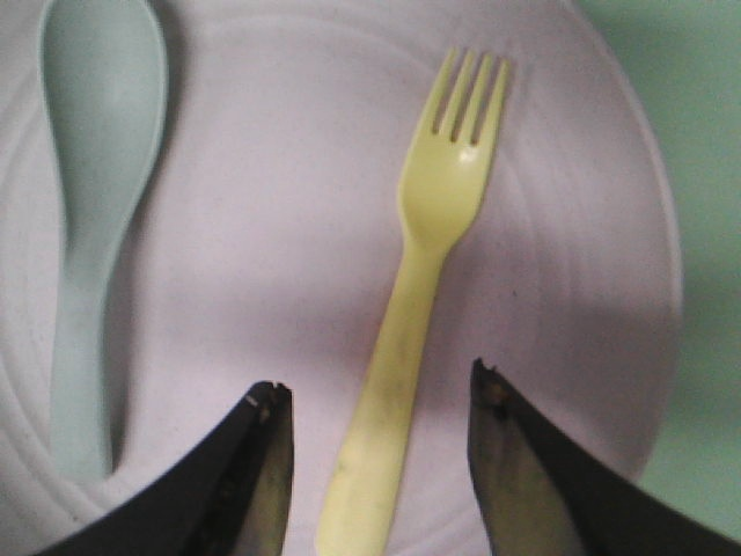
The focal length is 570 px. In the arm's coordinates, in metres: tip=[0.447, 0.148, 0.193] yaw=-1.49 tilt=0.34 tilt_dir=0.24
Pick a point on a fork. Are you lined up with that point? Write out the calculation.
Fork: at (413, 302)
Going straight down, the gripper lands at: (390, 364)
Offset right in the picture ~ 0.008 m
Offset up in the picture ~ 0.018 m
Picture right, in the arm's axes = (cos(yaw), sin(yaw)) = (cos(-1.49), sin(-1.49)) = (0.081, -0.997)
Picture up, in the arm's axes = (-sin(yaw), cos(yaw)) = (0.997, 0.081)
Move = offset right * picture right + offset up * picture up = 0.008 * (0.081, -0.997) + 0.018 * (0.997, 0.081) = (0.019, -0.007) m
Goal = tip + move = (0.447, 0.148) + (0.019, -0.007) = (0.466, 0.141) m
Length of the move = sqrt(0.019**2 + (-0.007)**2) = 0.02025 m
Lined up (within 0.02 m)? 0.02025 >= 0.02, so no
